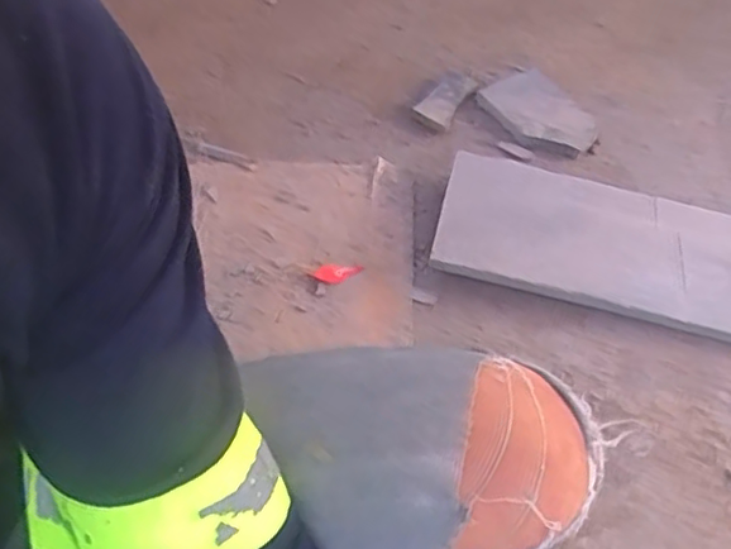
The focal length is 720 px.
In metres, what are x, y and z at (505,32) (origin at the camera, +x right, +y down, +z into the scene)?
(0.235, -0.408, 1.208)

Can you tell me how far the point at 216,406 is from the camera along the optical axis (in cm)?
30.4

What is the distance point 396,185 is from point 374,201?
44 millimetres

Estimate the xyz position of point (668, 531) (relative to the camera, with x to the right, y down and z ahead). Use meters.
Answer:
(0.329, 0.279, 0.778)

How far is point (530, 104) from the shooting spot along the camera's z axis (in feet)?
3.625

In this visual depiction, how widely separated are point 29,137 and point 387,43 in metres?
1.040

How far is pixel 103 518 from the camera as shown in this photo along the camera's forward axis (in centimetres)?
28.1

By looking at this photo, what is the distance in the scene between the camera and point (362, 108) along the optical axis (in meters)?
1.126

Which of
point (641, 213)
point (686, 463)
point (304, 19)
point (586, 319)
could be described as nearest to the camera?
point (686, 463)

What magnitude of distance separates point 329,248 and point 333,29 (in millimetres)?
457

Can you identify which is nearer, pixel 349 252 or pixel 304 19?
pixel 349 252

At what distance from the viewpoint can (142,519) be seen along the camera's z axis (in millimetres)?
279

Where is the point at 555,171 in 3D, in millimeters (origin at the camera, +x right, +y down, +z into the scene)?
(277, -150, 1042)

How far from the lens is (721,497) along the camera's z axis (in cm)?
79.9

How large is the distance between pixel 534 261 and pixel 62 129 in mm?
764

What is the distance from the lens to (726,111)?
111.8 centimetres

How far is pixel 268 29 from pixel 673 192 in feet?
2.300

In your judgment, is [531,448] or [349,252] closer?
[531,448]

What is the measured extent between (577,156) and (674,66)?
0.294 meters

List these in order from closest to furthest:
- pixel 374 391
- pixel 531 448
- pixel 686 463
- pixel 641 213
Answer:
1. pixel 531 448
2. pixel 374 391
3. pixel 686 463
4. pixel 641 213

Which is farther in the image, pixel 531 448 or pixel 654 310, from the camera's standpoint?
pixel 654 310

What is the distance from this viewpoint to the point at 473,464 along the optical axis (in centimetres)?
32.4

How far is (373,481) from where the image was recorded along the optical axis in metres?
0.336
